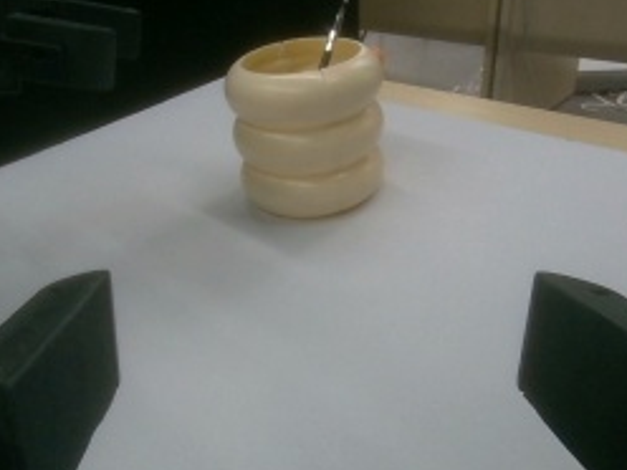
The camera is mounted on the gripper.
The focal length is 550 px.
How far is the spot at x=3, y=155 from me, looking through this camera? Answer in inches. Approx. 23.6 inches.
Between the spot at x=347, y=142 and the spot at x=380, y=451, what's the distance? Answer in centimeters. Approx. 19.3 centimeters.
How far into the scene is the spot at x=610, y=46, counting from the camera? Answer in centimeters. Approx. 150.2 centimeters.
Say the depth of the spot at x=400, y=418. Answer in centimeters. Approx. 24.0 centimeters.
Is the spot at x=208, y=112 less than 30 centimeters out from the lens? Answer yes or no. No.
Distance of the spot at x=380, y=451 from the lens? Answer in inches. Approx. 8.9 inches.
